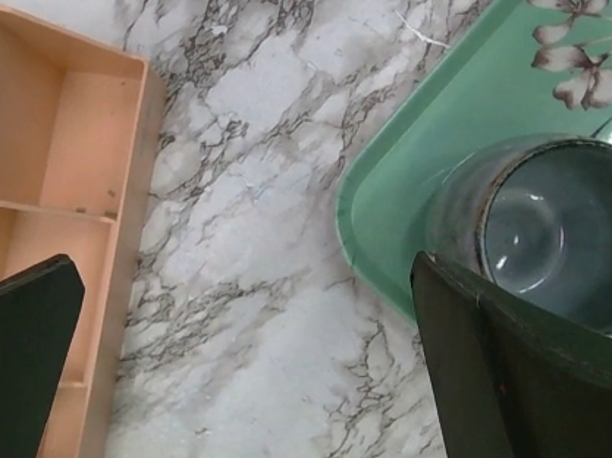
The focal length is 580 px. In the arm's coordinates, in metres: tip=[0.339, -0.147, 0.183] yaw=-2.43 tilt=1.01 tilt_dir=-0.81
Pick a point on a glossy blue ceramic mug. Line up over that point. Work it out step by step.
Glossy blue ceramic mug: at (565, 220)
Where the gripper would land: (280, 271)
Gap right in the image: about 0.146 m
Gap up in the image: about 0.024 m
Image right, in the arm's axes = (cos(yaw), sin(yaw)) = (cos(-2.43), sin(-2.43)) = (-0.757, -0.653)
Image up, in the arm's axes = (-sin(yaw), cos(yaw)) = (0.653, -0.757)
Move = gap right * image right + gap up * image up = 0.146 * (-0.757, -0.653) + 0.024 * (0.653, -0.757) = (-0.095, -0.114) m
New position = tip + move = (0.339, -0.147) + (-0.095, -0.114) = (0.244, -0.261) m
Length of the move = sqrt((-0.095)^2 + (-0.114)^2) = 0.148 m
Lined up before the move (within 0.02 m)? 0.148 >= 0.02, so no
